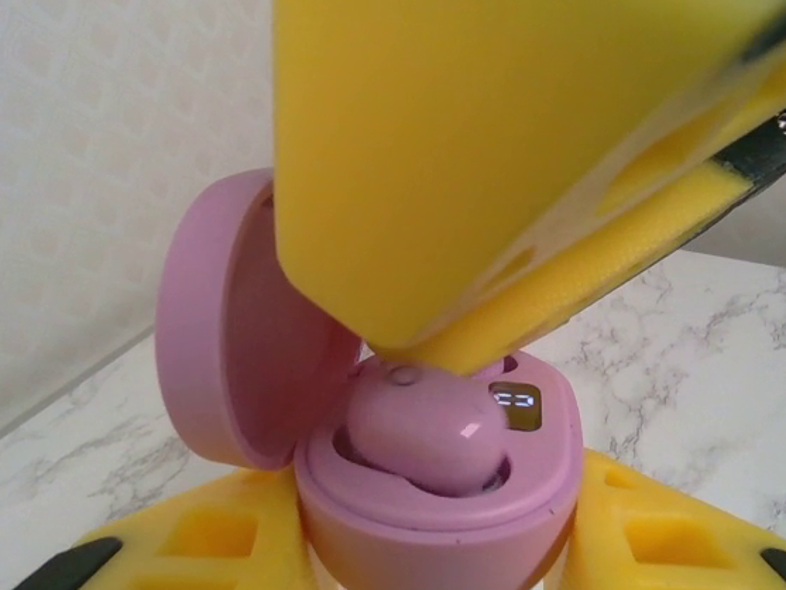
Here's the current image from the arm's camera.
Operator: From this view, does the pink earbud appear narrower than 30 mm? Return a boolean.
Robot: true
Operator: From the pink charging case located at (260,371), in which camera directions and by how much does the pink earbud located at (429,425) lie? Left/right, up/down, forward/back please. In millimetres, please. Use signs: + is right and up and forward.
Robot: [24, -5, -14]
